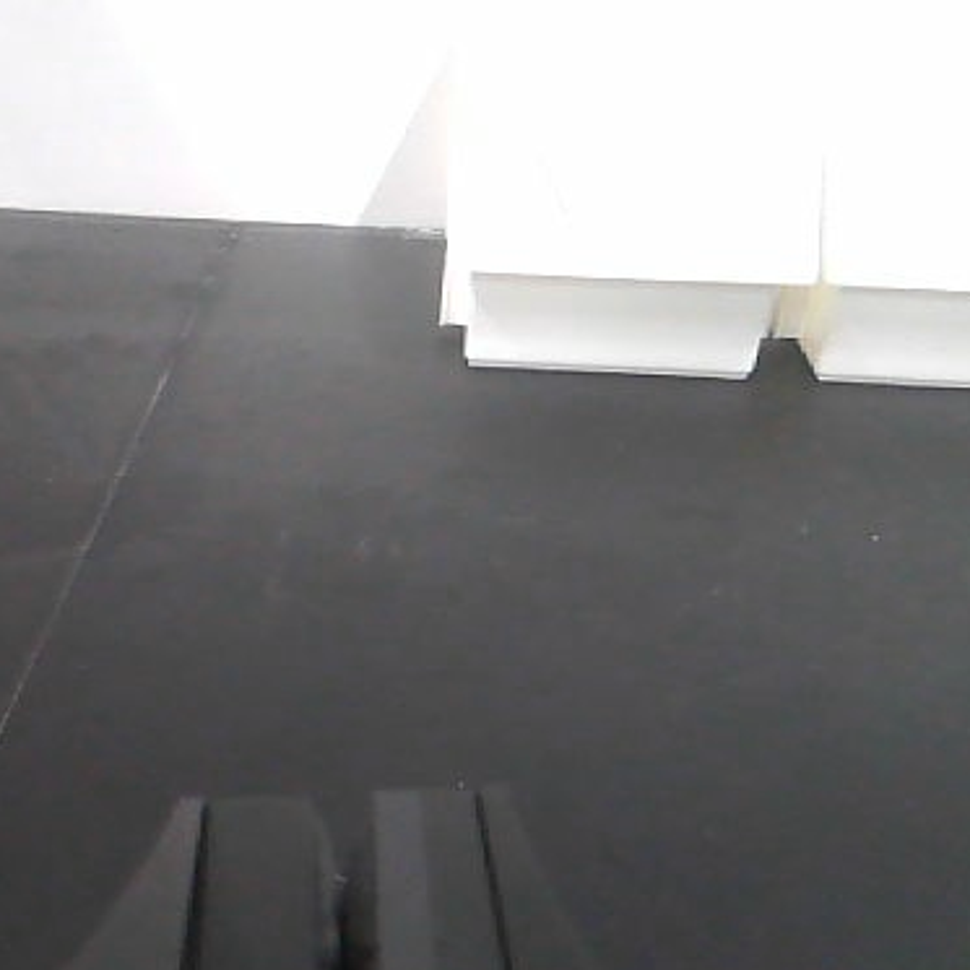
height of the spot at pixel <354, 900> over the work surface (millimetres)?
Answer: About 165 mm.
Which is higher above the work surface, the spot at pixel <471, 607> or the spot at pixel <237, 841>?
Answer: The spot at pixel <237, 841>.
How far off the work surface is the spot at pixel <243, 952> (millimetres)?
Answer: About 167 mm.
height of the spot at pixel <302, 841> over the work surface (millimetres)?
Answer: About 165 mm.
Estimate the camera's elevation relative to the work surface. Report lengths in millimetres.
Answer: About 239 mm.
